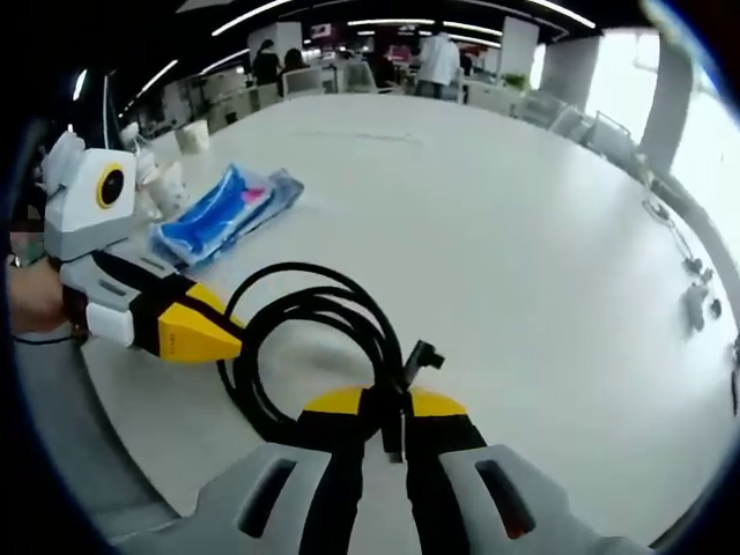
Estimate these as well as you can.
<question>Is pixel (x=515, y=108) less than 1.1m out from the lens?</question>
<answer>No.</answer>
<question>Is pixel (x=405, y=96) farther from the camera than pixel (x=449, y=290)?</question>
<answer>Yes.</answer>
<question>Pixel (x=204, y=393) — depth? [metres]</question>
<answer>0.128m.</answer>
